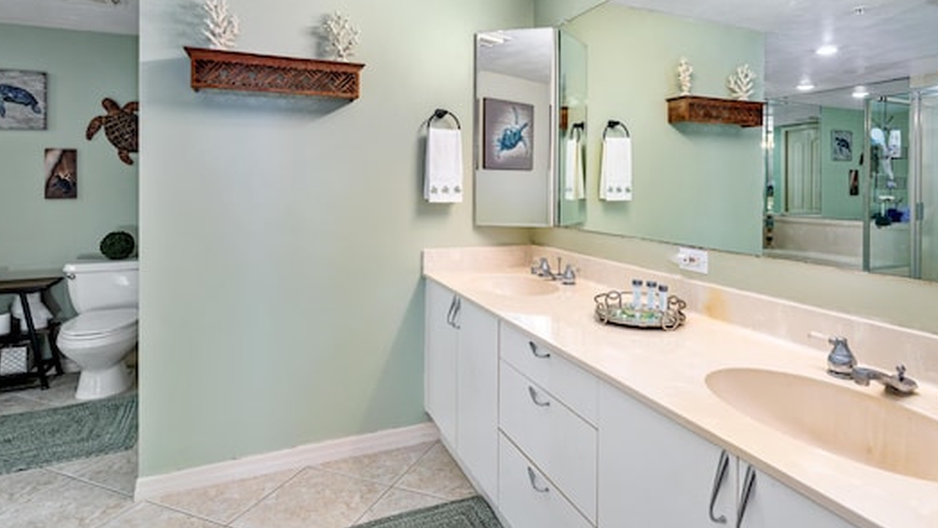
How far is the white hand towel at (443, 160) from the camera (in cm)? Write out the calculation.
Edge pixels: (444, 127), (443, 203)
Physical size ≈ 36.0 cm
Apparent size = √((444 − 443)² + (203 − 127)²) = 76 px
Focal length ≈ 530 px
Distance from the camera = focal length × physical size / apparent size = 530 × 36.0 / 76 = 251.1 cm
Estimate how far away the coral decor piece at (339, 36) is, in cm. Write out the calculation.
Edge pixels: (338, 11), (338, 61)
Physical size ≈ 22.0 cm
Apparent size = 61 − 11 = 50 px
Distance from the camera = focal length × physical size / apparent size = 530 × 22.0 / 50 = 233.2 cm
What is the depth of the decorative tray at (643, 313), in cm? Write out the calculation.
Edge pixels: (594, 307), (685, 314)
Physical size ≈ 28.1 cm
Apparent size = √((685 − 594)² + (314 − 307)²) = 91 px
Distance from the camera = focal length × physical size / apparent size = 530 × 28.1 / 91 = 163.7 cm
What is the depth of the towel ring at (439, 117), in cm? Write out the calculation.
Edge pixels: (423, 124), (460, 126)
Physical size ≈ 18.5 cm
Apparent size = √((460 − 423)² + (126 − 124)²) = 37 px
Distance from the camera = focal length × physical size / apparent size = 530 × 18.5 / 37 = 265.0 cm
